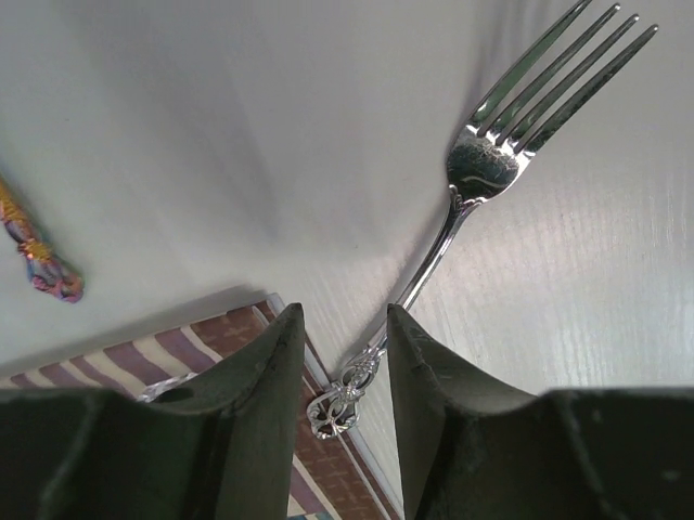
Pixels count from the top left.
Would the gripper have to move left or right to meet the silver fork? Right
Does the TCP fall short of the silver fork after 4.9 centimeters along its heading? True or false? False
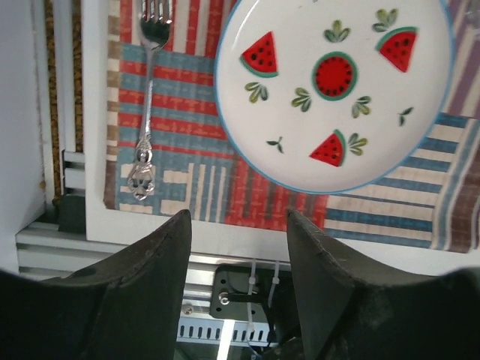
Would the gripper have to move left or right to meet the placemat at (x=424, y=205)? Right
Does the TCP fall short of the silver fork at (x=155, y=15) after 10 centimeters along its heading? True or false? True
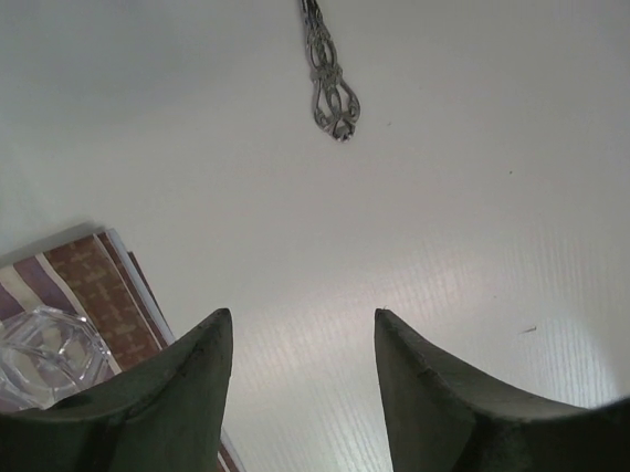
Would the gripper have to move left or right to meet the silver fork? Right
Does the TCP fall short of the silver fork after 31 centimeters along its heading? True or false? False
